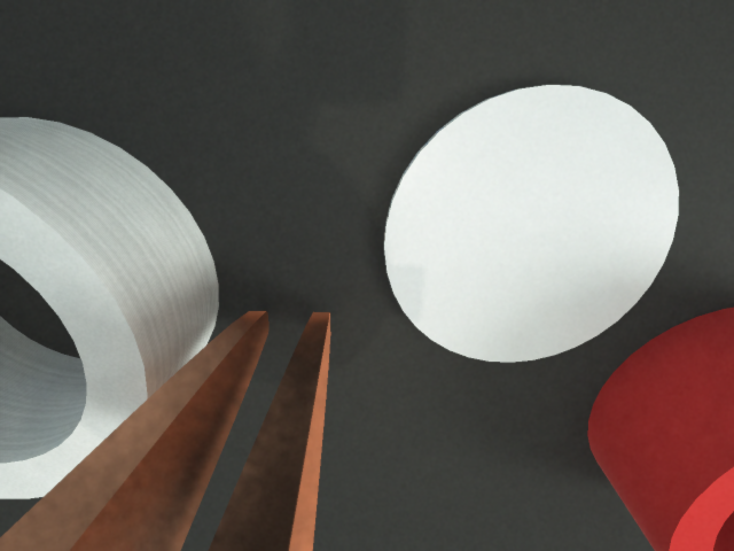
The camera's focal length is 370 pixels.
Check which of the spot at [587, 545] and the spot at [333, 437] is farther from the camera.
spot at [587, 545]
the spot at [114, 251] further from lens than the spot at [102, 139]
no
what depth is the coaster near [531, 223] at
(in centimetres)
12.0
Tell me which of the spot at [647, 1] and the spot at [374, 444] is more distant from the lens.
spot at [374, 444]
Depth estimate for the spot at [76, 146], please. (in centimetres)
10.2
